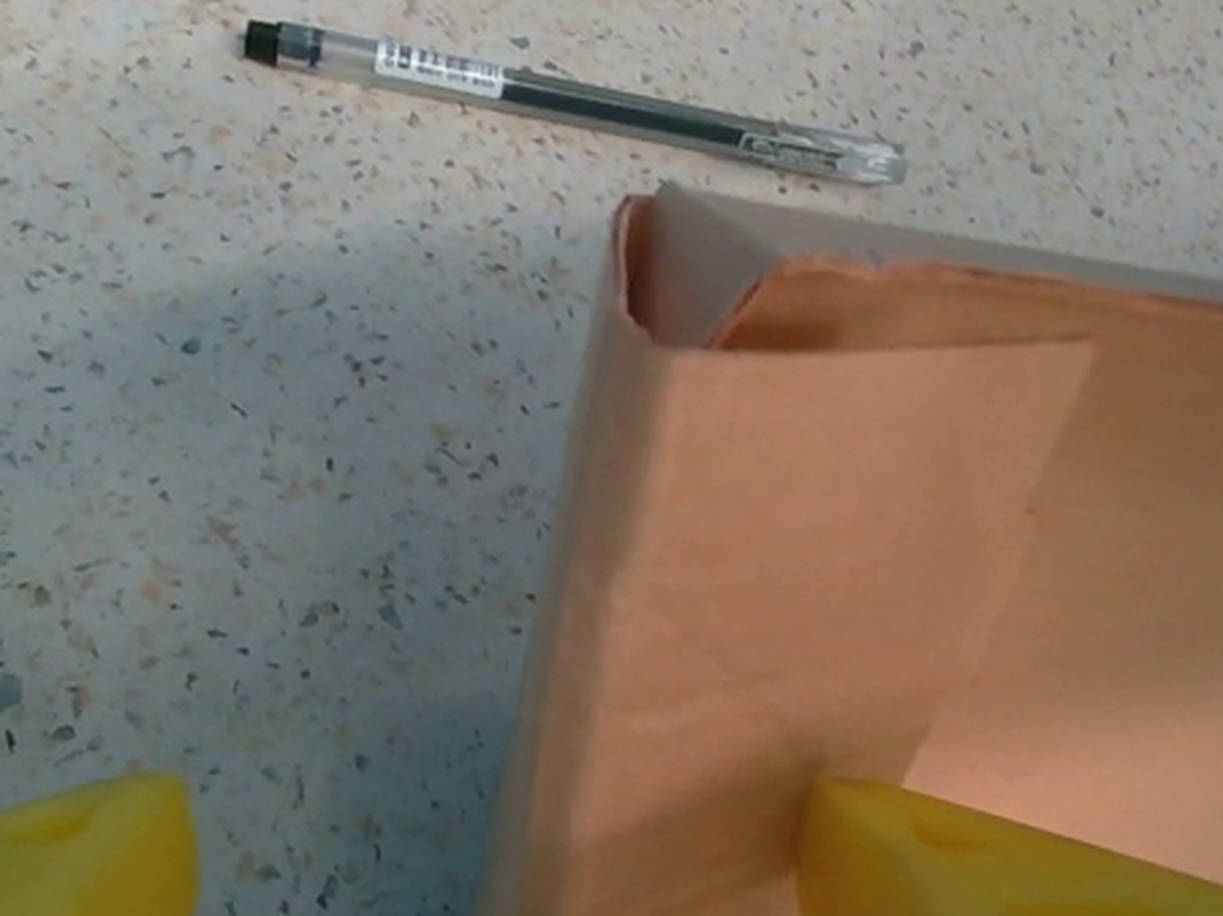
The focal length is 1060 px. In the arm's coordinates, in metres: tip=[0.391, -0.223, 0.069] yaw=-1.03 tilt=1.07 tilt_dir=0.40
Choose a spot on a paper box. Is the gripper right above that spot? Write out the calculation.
Paper box: at (811, 558)
Spot straight below the gripper: (495, 833)
Error right in the image ≈ 0.016 m
Error up in the image ≈ 0.013 m
Image right, in the arm's axes = (cos(yaw), sin(yaw)) = (cos(-1.03), sin(-1.03)) = (0.515, -0.857)
Image up, in the arm's axes = (-sin(yaw), cos(yaw)) = (0.857, 0.515)
Move = error right × image right + error up × image up = 0.016 × (0.515, -0.857) + 0.013 × (0.857, 0.515) = (0.019, -0.007) m
Target = tip + move = (0.391, -0.223) + (0.019, -0.007) = (0.410, -0.230) m
Length of the move = √(0.019² + (-0.007)²) = 0.02025 m
Lined up (within 0.02 m)? 0.02025 ≥ 0.02, so no
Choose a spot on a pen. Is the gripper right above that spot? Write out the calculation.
Pen: at (563, 96)
Spot straight below the gripper: (495, 833)
Error right in the image ≈ 0.025 m
Error up in the image ≈ 0.160 m
Image right, in the arm's axes = (cos(yaw), sin(yaw)) = (cos(-1.03), sin(-1.03)) = (0.515, -0.857)
Image up, in the arm's axes = (-sin(yaw), cos(yaw)) = (0.857, 0.515)
Move = error right × image right + error up × image up = 0.025 × (0.515, -0.857) + 0.160 × (0.857, 0.515) = (0.150, 0.061) m
Target = tip + move = (0.391, -0.223) + (0.150, 0.061) = (0.541, -0.162) m
Length of the move = √(0.150² + 0.061²) = 0.162 m
Lined up (within 0.02 m)? 0.162 ≥ 0.02, so no
